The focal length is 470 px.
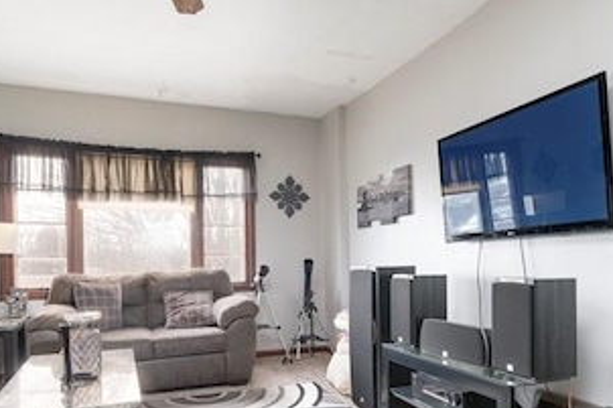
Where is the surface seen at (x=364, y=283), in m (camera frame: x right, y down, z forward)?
(0.41, 0.58, 3.22)

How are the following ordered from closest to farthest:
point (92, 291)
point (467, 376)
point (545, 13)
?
point (467, 376) < point (545, 13) < point (92, 291)

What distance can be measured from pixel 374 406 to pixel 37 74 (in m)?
3.90

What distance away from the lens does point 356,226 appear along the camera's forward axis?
474cm

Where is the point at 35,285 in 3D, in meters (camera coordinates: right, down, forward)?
(-2.55, 0.80, 4.39)

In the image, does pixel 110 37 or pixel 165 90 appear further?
pixel 165 90

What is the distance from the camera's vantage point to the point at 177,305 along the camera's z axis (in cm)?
421

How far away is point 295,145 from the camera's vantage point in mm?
5446

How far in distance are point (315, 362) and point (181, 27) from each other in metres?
3.23

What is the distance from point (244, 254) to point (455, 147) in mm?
2728

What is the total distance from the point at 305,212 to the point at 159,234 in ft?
5.28

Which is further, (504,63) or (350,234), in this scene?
(350,234)

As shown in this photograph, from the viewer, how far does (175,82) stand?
446 centimetres

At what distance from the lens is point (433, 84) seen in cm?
370

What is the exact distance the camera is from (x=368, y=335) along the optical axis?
3.15 meters

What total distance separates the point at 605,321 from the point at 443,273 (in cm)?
130

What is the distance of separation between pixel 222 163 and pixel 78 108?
56.8 inches

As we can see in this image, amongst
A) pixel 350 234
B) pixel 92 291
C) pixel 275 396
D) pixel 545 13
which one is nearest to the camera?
pixel 545 13

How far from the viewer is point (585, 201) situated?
2.29 m

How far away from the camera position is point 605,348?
219cm

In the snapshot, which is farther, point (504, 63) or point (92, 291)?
point (92, 291)

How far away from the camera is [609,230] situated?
7.32 ft

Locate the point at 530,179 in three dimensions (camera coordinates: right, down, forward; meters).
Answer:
(1.23, -0.11, 2.59)
